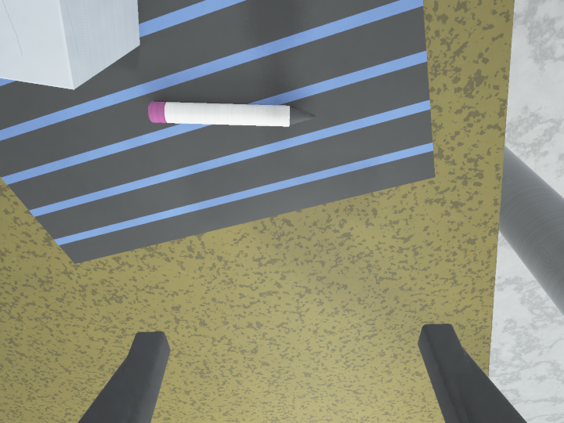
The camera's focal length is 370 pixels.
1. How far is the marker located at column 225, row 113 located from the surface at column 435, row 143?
149 millimeters
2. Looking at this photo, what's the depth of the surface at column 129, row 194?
290 millimeters
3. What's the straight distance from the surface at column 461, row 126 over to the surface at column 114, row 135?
243 millimeters
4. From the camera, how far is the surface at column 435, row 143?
265 millimeters
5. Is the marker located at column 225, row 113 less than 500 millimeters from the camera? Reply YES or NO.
YES
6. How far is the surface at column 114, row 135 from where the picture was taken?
262 millimeters
